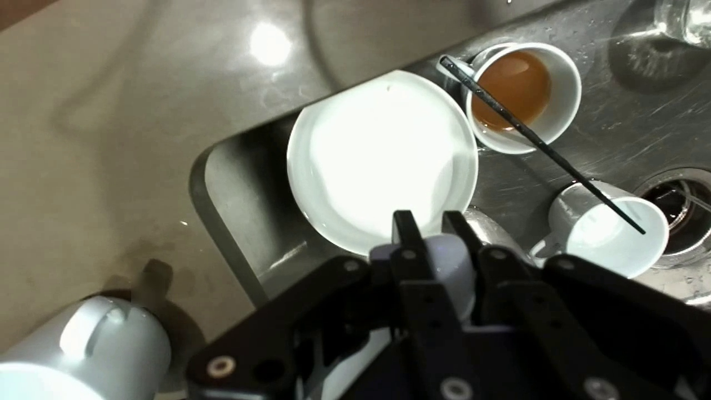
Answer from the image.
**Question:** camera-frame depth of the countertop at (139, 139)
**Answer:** About 0.230 m

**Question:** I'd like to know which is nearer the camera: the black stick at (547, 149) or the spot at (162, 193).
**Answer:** The spot at (162, 193)

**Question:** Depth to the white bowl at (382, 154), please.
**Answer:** About 0.386 m

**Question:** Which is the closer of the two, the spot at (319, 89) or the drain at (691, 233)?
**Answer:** The spot at (319, 89)

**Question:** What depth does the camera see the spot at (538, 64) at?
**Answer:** About 0.343 m

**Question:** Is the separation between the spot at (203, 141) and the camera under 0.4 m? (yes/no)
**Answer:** Yes

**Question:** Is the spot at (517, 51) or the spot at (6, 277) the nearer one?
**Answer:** The spot at (6, 277)

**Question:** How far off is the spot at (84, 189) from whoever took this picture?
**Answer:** About 0.244 m

